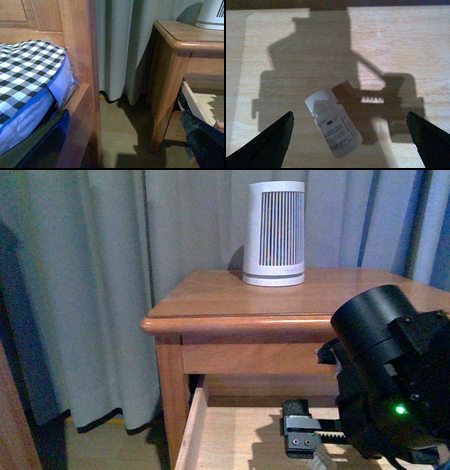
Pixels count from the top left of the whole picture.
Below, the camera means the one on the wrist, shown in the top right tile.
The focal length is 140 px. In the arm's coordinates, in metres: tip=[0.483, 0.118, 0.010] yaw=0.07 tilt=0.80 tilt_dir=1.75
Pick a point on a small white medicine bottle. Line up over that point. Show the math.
Small white medicine bottle: pixel (333, 122)
Spot straight below the gripper: (349, 117)
Gap right in the image ≈ -0.012 m
Gap up in the image ≈ -0.004 m
Image right, in the arm's axes = (cos(yaw), sin(yaw)) = (cos(0.07), sin(0.07)) = (0.998, 0.070)
Image up, in the arm's axes = (-sin(yaw), cos(yaw)) = (-0.070, 0.998)
Move = gap right × image right + gap up × image up = -0.012 × (0.998, 0.070) + (-0.004) × (-0.070, 0.998) = (-0.012, -0.005) m
New position = tip + move = (0.483, 0.118) + (-0.012, -0.005) = (0.471, 0.113) m
Length of the move = √((-0.012)² + (-0.005)²) = 0.013 m
Lined up to begin with (within 0.02 m)? 0.013 < 0.02, so yes
